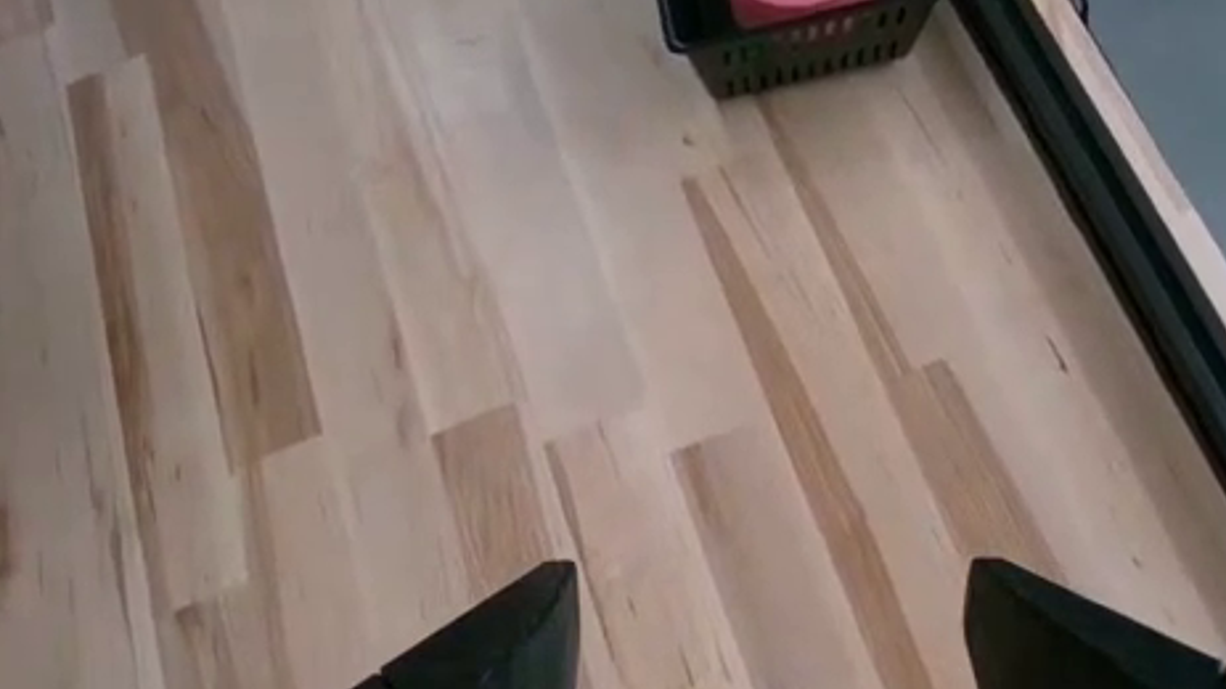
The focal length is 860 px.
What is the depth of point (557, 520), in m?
0.338
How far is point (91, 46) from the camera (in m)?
0.432
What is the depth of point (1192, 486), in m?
0.310
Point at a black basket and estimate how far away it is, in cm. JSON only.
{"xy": [856, 35], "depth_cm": 34.0}
